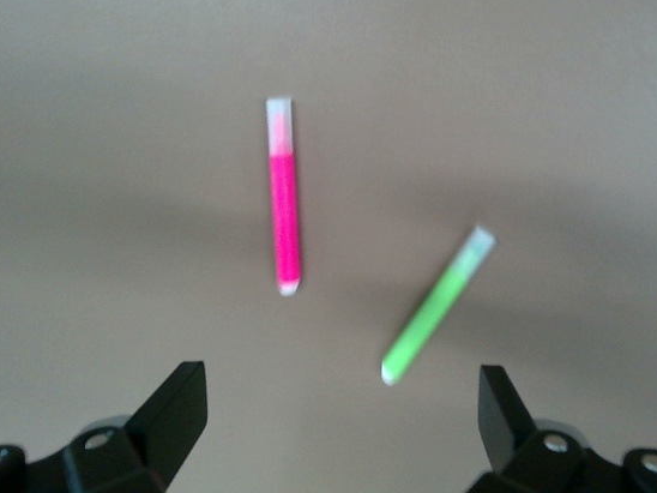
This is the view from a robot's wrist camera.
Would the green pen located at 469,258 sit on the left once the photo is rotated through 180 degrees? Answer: yes
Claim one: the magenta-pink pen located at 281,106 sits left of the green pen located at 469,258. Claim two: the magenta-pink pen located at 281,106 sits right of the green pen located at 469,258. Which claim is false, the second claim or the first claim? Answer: the second claim
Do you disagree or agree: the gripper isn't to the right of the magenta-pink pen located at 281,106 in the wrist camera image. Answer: disagree
